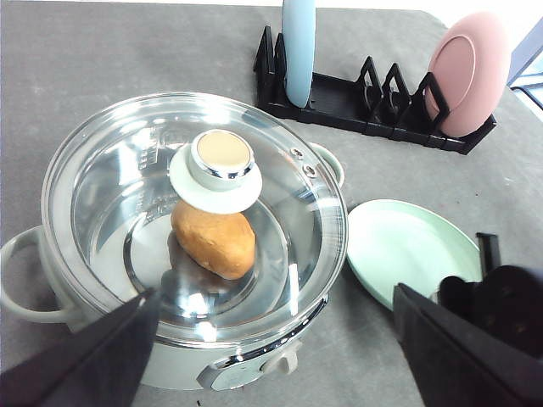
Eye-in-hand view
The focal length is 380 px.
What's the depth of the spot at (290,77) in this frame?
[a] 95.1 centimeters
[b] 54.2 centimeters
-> [b]
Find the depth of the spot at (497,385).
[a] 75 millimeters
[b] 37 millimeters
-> [a]
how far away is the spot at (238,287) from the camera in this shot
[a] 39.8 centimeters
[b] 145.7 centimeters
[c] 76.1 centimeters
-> [a]
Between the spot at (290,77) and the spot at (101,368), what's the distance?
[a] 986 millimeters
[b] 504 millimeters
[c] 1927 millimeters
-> [b]
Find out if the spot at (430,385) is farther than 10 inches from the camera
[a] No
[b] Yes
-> [a]
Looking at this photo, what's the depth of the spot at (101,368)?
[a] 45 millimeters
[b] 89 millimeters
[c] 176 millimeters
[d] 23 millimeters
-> [b]
